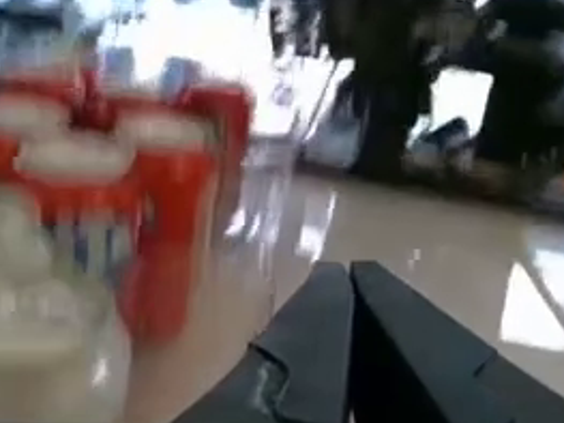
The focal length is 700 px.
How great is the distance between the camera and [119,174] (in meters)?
0.32

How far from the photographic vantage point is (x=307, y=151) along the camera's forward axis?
744 mm

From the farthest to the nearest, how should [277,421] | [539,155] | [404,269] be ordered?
[539,155], [404,269], [277,421]

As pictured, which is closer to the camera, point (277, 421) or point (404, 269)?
point (277, 421)

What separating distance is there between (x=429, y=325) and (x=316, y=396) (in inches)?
0.85

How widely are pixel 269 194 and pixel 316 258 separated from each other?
0.403 ft

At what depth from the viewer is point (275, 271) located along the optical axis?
495 millimetres

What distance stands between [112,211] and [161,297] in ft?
0.31

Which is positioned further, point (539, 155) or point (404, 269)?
point (539, 155)

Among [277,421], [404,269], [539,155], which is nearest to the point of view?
[277,421]

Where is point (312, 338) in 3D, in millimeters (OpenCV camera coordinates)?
(3, 14, 77)

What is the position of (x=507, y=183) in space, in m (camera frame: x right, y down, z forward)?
(0.245, -0.031, 0.764)

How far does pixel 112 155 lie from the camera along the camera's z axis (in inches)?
13.07

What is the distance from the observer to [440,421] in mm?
62

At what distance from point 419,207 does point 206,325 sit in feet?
1.03

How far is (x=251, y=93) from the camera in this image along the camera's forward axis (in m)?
0.57

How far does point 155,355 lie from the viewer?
0.38 m

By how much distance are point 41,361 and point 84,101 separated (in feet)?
1.03

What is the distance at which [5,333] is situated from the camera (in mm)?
213

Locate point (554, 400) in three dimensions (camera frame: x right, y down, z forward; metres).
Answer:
(0.025, 0.017, 0.065)

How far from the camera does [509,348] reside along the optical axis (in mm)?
459

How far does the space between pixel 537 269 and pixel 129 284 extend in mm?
364
